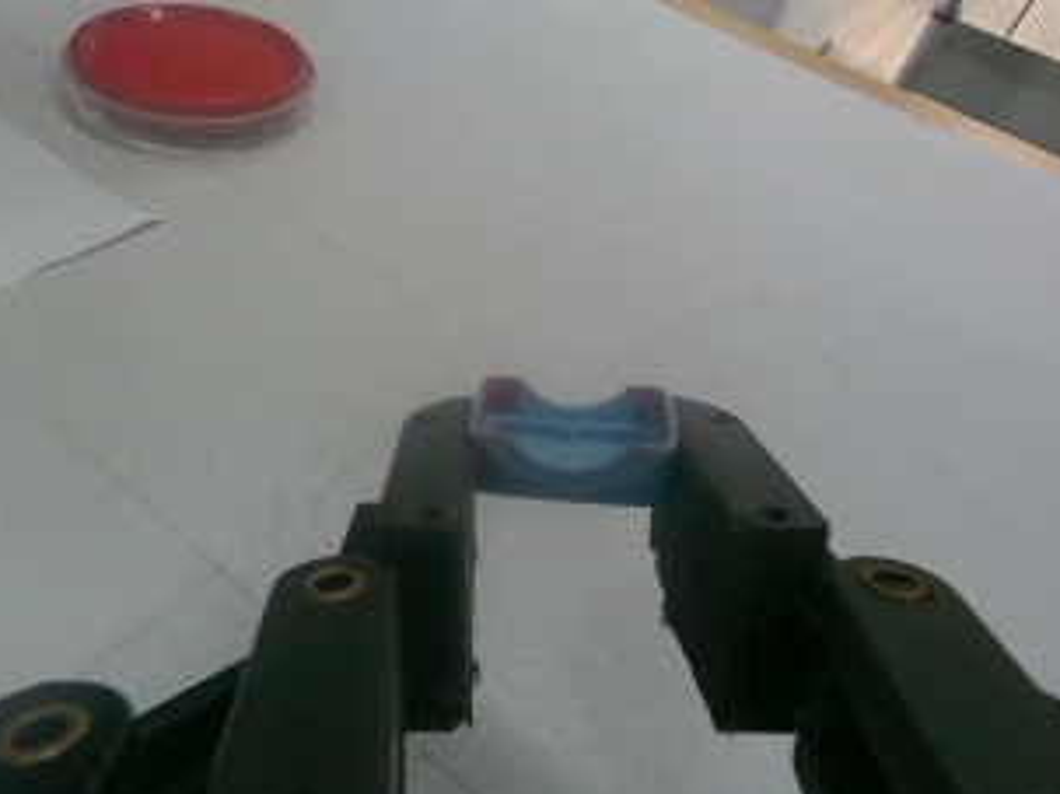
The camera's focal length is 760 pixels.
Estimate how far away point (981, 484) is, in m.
0.20
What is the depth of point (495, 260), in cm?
23.2
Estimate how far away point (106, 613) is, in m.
0.14
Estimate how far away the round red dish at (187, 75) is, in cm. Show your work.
True size ~ 7.5 cm
Opposite edges: (68, 75), (313, 75)
Size in pixels = 313 - 68 = 245 px
Distance = focal length * true size / size in pixels = 760 * 7.5 / 245 = 23.3 cm
